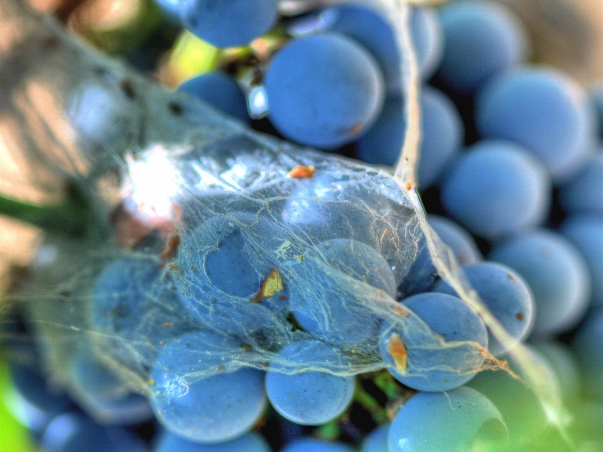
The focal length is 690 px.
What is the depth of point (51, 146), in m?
0.077
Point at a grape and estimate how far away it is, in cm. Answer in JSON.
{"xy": [538, 116], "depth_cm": 7.9}
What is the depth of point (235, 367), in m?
0.057
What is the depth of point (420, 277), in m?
0.056
